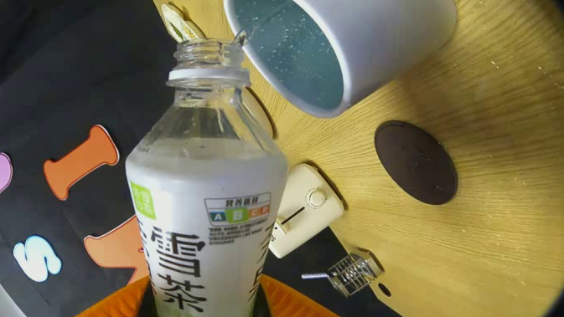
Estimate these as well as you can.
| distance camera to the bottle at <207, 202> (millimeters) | 75 |
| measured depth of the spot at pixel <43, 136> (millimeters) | 693 |
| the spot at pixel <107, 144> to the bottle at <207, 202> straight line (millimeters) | 827 |
